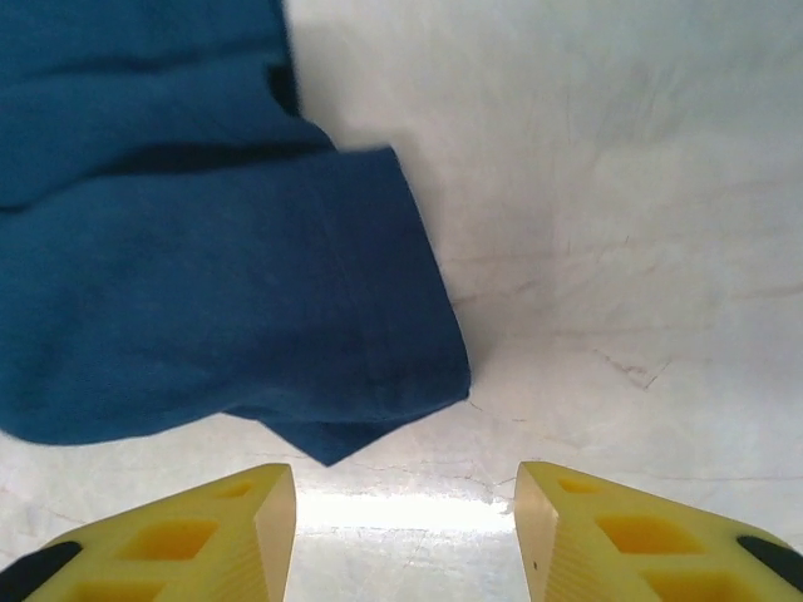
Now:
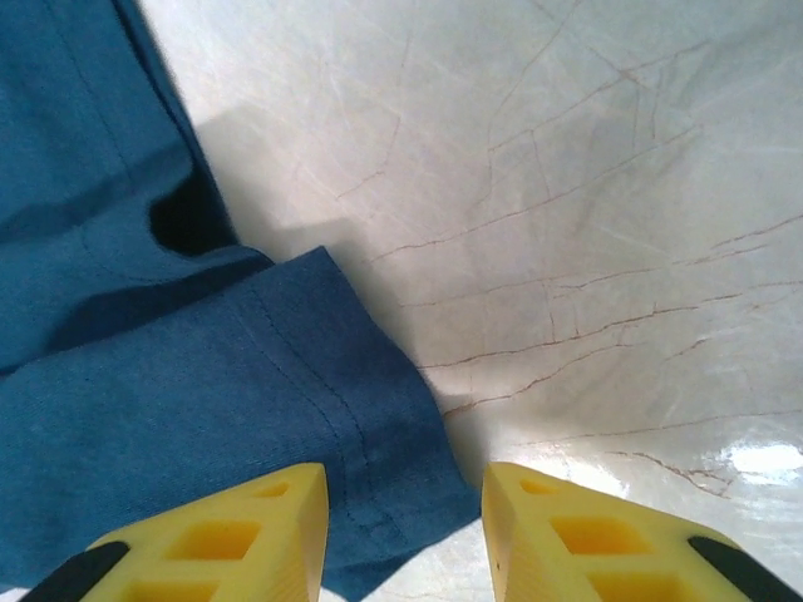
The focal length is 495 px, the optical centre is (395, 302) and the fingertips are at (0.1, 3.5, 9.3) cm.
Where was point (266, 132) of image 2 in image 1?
[355, 45]
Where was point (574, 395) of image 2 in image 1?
[556, 299]
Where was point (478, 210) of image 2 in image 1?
[515, 144]
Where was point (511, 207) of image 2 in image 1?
[540, 146]
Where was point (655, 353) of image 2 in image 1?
[622, 272]
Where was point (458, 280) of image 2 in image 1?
[486, 193]
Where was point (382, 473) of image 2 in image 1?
[397, 339]
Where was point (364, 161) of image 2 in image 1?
[435, 87]
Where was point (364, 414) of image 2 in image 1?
[386, 295]
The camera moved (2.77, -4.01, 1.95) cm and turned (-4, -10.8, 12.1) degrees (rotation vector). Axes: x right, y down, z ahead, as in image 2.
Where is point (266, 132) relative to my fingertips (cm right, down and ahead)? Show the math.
Match in image 1: (355, 45)
Lens distortion: small
Without the rotation = (355, 45) rotated by (4, 10.8, -12.1) degrees = (390, 7)
Parallax in y = 7 - 132 = -125 px
Pixels from centre = 7 - 302 = -295 px
Depth = (focal length * move down - pixels from centre * move ahead) / parallax = (495 * (-4.01) - (-295) * 1.95) / (-125) = (-1984.95 - (-575.25)) / (-125) = -1409.7 / (-125) = 11.3 cm
Right of the camera = (x - centre x) * depth / focal length = (266 - 395) * 11.3 / 495 = -2.9 cm
Down from the camera = (y - centre y) * depth / focal length = (132 - 302) * 11.3 / 495 = -3.9 cm
Offset = (right, down, depth) - fingertips = (-2.9, -3.9, 11.3) - (0.1, 3.5, 9.3) = (-3.0, -7.4, 2.0) cm
Would the fingertips close on that exact spot? no
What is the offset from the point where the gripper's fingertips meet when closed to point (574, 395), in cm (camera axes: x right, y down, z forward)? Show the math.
Match in image 1: (556, 299)
Lens distortion: small
Without the rotation = (556, 299) rotated by (4, 10.8, -12.1) degrees = (659, 216)
Parallax in y = 216 - 395 = -179 px
Pixels from centre = 216 - 302 = -86 px
Depth = (focal length * move down - pixels from centre * move ahead) / parallax = (495 * (-4.01) - (-86) * 1.95) / (-179) = (-1984.95 - (-167.7)) / (-179) = -1817.25 / (-179) = 10.2 cm
Right of the camera = (x - centre x) * depth / focal length = (574 - 395) * 10.2 / 495 = 3.7 cm
Down from the camera = (y - centre y) * depth / focal length = (395 - 302) * 10.2 / 495 = 1.9 cm
Offset = (right, down, depth) - fingertips = (3.7, 1.9, 10.2) - (0.1, 3.5, 9.3) = (3.6, -1.6, 0.9) cm
Would the fingertips close on that exact spot? maybe
